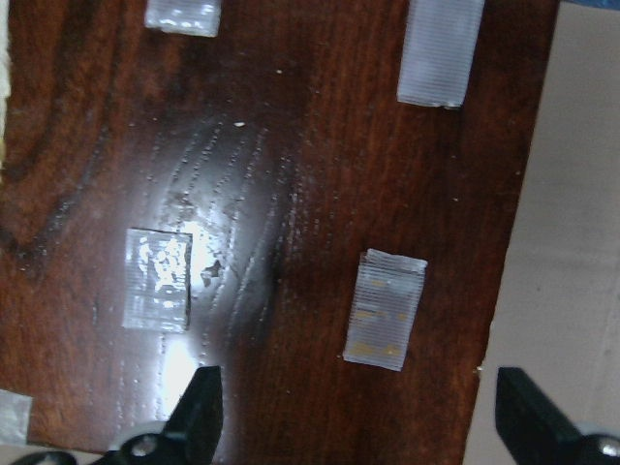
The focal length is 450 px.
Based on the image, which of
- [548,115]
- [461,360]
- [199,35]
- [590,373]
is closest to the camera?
[199,35]

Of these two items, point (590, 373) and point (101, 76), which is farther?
point (590, 373)

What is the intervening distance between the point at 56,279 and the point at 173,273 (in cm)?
6.0

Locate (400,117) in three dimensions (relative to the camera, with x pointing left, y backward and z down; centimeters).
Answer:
(-4.2, -21.7, -5.6)

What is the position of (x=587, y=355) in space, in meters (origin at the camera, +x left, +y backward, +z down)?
(-0.277, -0.452, 0.122)

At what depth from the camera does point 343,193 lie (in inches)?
8.71

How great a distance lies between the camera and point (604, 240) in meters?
0.435

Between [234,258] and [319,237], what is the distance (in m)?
0.043

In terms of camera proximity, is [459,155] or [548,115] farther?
[548,115]

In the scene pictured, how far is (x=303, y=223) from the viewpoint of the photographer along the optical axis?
0.223 metres

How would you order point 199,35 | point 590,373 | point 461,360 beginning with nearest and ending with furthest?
point 199,35, point 461,360, point 590,373

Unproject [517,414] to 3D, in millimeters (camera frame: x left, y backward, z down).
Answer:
(-59, -130, 52)

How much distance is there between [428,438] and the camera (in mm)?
240

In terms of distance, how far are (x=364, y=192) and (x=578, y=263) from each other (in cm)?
32.3

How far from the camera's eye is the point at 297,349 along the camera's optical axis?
23.2 centimetres

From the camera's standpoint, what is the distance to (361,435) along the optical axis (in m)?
0.240

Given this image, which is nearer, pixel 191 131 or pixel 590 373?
pixel 191 131

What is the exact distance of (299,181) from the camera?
0.220 metres

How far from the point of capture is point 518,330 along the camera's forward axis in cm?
44.7

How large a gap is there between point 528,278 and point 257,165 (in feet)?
1.095

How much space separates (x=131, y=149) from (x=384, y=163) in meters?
0.123

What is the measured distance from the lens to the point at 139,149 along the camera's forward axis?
218mm

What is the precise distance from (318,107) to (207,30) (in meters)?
0.062
